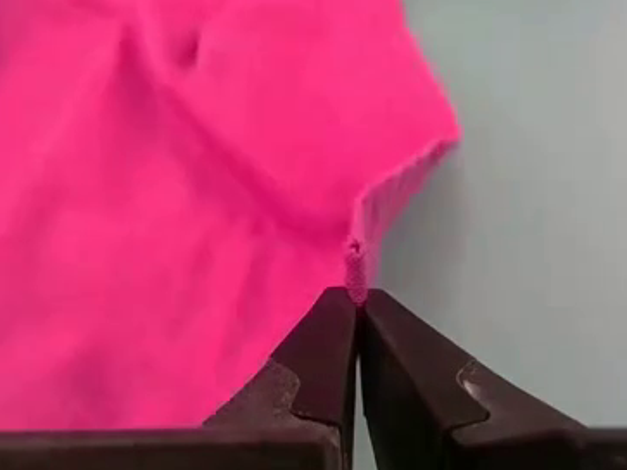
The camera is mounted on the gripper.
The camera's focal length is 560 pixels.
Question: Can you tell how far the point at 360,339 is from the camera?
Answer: The depth is 9.2 centimeters.

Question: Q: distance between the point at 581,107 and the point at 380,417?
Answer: Around 23.2 centimeters, point to point.

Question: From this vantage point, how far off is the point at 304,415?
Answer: I'd estimate 6.1 centimeters.

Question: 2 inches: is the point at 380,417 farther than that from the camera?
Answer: yes

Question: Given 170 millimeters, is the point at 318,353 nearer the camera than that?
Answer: yes

